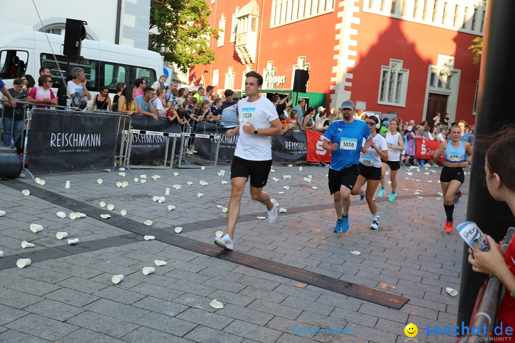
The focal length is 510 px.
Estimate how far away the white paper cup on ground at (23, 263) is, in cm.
462.5
